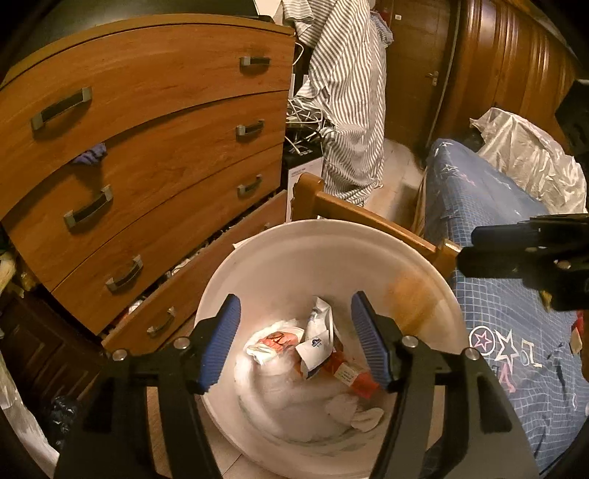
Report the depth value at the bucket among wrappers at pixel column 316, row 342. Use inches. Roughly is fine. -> 10 in
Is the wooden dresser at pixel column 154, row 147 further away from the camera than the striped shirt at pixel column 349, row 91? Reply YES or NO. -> NO
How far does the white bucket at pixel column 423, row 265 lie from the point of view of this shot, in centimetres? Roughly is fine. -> 21 cm
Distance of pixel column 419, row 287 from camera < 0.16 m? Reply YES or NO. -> NO
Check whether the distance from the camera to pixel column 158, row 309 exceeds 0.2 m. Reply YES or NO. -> YES
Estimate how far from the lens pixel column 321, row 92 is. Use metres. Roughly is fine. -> 0.83 m
